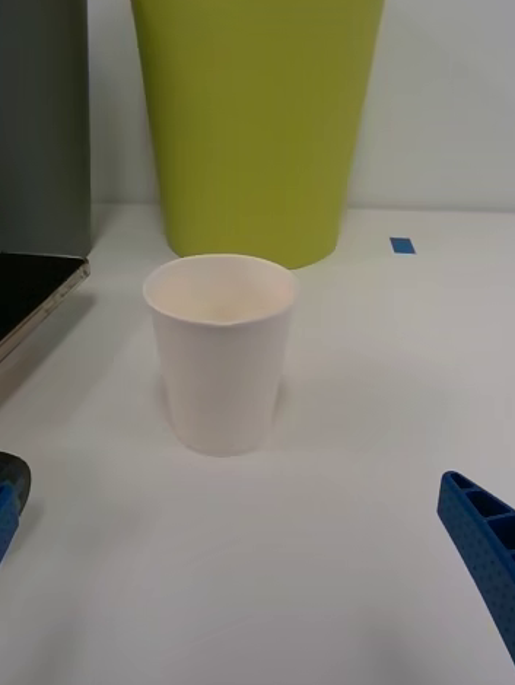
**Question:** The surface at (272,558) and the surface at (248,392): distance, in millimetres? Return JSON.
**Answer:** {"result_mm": 72}

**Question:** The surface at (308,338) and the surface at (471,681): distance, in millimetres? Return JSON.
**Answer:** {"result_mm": 225}

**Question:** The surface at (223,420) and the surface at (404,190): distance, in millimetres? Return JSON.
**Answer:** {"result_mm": 428}

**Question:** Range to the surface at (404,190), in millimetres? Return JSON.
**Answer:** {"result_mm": 610}

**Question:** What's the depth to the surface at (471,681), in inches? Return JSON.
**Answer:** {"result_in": 7.8}

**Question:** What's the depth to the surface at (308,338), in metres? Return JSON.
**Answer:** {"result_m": 0.386}

